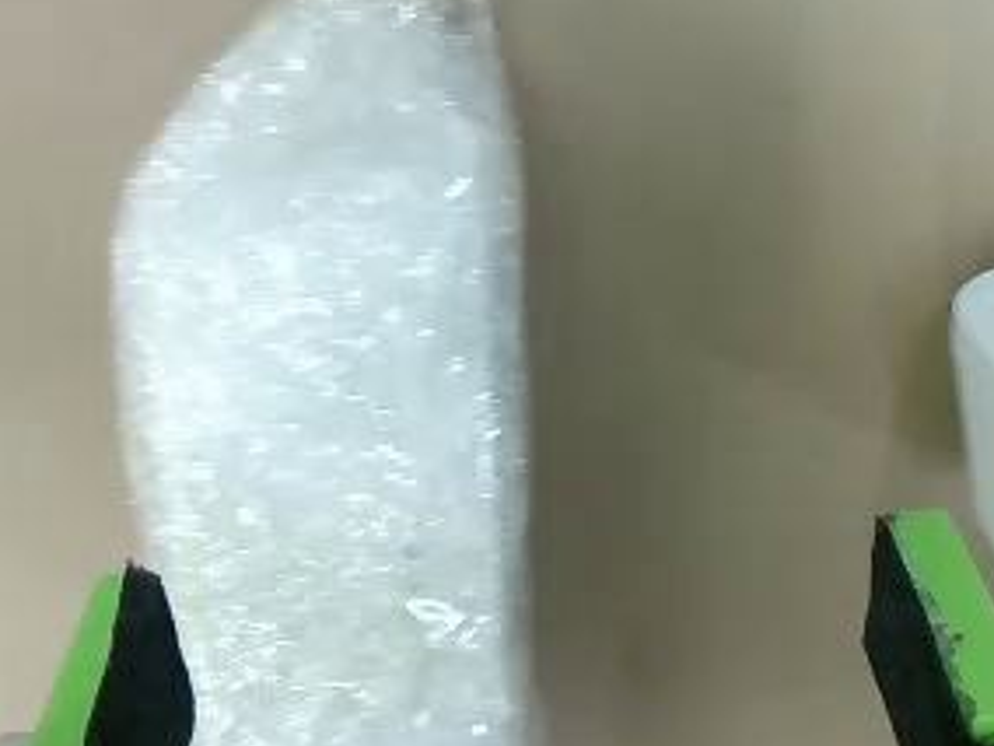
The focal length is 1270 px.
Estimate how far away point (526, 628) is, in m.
0.267
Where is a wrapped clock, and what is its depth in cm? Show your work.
Position in the image: (344, 415)
Edges: (128, 467), (526, 447)
Span in pixels = sqrt((526 - 128)^2 + (467 - 447)^2) = 399 px
Actual span ≈ 5.8 cm
Depth = focal length * actual span / span in pixels = 1270 * 5.8 / 399 = 18.5 cm
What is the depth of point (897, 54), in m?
0.228
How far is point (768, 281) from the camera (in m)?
0.242
